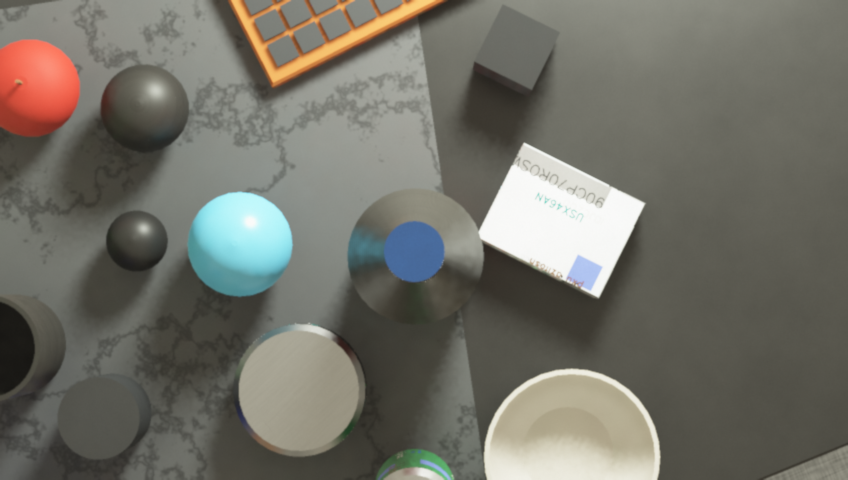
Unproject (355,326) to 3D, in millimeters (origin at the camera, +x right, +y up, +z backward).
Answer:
(-45, -57, -1188)

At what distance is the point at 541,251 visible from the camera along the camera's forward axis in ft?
3.81

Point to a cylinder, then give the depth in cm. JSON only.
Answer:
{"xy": [104, 416], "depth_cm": 113.6}

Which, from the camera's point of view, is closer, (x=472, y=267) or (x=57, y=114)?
(x=472, y=267)

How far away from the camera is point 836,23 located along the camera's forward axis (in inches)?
47.09

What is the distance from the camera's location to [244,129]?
1.19 metres

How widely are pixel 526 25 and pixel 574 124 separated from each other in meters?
0.08

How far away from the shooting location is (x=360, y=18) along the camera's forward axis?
117.7cm

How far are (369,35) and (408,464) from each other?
28.9 centimetres

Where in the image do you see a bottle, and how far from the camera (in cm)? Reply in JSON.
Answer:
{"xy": [415, 256], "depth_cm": 88.8}

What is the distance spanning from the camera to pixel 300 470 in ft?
3.89

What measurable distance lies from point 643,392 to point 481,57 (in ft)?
0.81

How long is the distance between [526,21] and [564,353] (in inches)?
8.65

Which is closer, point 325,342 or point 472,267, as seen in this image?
point 472,267

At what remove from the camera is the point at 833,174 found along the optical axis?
119.3 cm

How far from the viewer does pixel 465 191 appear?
1.19 m

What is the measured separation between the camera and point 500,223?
1163 mm

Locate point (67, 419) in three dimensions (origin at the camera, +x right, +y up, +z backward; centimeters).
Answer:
(-22.5, -11.3, -113.6)

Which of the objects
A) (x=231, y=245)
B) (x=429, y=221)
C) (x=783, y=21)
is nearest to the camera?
(x=429, y=221)
